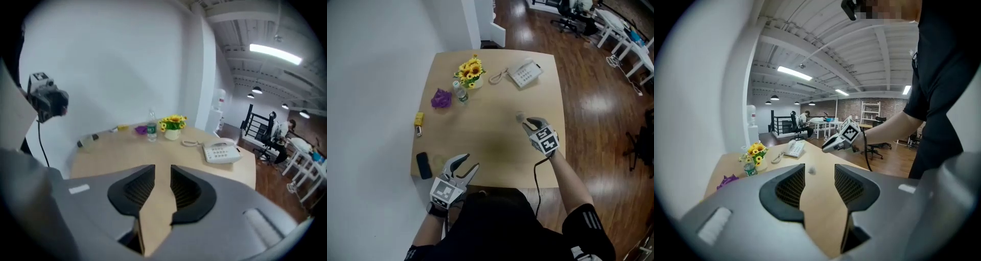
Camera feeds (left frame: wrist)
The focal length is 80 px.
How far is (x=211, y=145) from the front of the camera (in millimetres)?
419

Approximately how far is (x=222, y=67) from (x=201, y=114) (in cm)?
303.3

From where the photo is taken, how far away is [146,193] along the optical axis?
0.269 ft

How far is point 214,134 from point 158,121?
1355 mm

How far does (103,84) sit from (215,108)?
1874 mm

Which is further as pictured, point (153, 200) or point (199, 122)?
point (199, 122)

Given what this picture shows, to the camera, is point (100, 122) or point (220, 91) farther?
point (220, 91)

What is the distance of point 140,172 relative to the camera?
0.260 ft

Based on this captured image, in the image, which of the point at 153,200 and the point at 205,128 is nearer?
the point at 153,200

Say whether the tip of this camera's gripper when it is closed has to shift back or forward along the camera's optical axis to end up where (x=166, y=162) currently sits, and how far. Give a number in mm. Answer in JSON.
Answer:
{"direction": "forward", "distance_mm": 256}

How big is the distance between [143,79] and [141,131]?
0.51 meters

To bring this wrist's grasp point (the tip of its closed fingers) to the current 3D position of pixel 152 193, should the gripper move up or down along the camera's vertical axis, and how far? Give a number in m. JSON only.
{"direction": "down", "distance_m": 0.175}

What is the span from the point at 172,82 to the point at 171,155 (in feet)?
2.90

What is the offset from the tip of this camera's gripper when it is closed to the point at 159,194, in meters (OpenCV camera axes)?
(-0.008, 0.178, 0.117)

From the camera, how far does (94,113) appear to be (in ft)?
1.65

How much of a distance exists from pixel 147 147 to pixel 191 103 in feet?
3.07

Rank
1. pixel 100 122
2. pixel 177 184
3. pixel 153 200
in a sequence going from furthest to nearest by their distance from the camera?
pixel 100 122 > pixel 153 200 > pixel 177 184

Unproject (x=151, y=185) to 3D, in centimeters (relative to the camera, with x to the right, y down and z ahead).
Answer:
(-1.8, 8.1, 9.4)

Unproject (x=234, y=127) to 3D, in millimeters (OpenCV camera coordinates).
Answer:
(3828, -105, 3315)

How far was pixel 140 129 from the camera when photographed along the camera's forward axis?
0.59 metres

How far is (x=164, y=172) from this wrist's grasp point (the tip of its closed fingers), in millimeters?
245

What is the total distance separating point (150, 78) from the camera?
0.70 metres

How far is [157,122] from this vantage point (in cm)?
85.8

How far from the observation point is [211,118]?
150.4 centimetres

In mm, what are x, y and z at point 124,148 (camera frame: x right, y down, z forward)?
(-239, 121, 428)

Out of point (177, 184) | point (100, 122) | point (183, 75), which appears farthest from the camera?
point (183, 75)

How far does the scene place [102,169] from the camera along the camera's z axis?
276mm
